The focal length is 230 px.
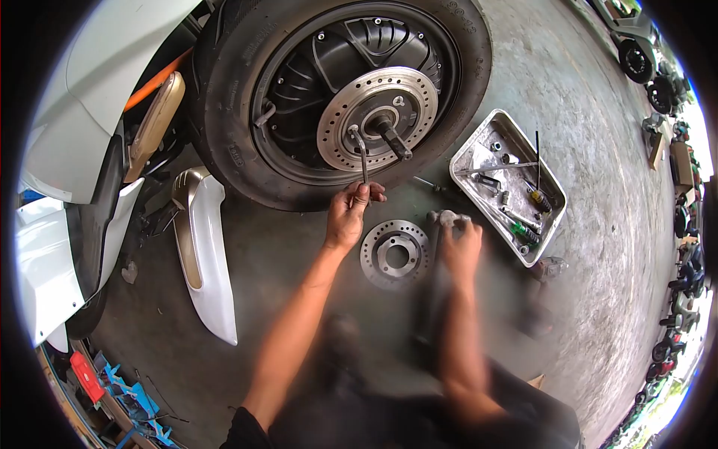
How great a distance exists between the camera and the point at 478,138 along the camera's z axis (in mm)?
538

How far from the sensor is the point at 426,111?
0.932 feet

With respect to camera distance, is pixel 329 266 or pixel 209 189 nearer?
pixel 329 266

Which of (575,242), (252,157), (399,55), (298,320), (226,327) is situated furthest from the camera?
(575,242)

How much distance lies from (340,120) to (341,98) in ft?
0.11

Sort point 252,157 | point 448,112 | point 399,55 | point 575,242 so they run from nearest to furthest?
1. point 399,55
2. point 252,157
3. point 448,112
4. point 575,242

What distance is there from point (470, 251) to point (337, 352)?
370 mm

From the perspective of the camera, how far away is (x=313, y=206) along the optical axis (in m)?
0.42

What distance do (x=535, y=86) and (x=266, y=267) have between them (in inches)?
41.82

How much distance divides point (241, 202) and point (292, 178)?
27.2cm

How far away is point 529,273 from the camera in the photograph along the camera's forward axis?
56.7 cm

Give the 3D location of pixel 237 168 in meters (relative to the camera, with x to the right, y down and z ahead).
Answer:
(-0.168, -0.083, 0.252)

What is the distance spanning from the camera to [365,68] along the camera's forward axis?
225 millimetres

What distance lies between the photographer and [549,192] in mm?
563

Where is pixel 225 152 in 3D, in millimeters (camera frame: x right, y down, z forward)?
(-168, -95, 220)

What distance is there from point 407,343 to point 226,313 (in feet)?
1.64

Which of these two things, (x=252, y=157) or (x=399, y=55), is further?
(x=252, y=157)

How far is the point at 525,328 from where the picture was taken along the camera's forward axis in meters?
0.59

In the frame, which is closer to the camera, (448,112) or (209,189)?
(448,112)

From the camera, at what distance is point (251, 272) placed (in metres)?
0.54

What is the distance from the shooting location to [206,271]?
1.562ft

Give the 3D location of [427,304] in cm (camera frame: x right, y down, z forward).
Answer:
(15.5, 18.6, 57.1)

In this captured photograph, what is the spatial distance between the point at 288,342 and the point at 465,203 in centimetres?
49.8
